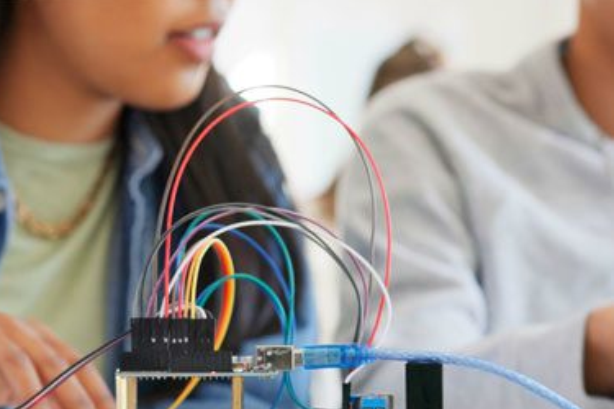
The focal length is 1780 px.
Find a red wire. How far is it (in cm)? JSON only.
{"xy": [285, 100], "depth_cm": 78.0}
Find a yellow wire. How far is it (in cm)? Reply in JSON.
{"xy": [218, 334], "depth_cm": 81.6}
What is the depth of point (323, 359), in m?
0.74
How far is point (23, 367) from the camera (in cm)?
92.0
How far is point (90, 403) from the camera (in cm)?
92.2
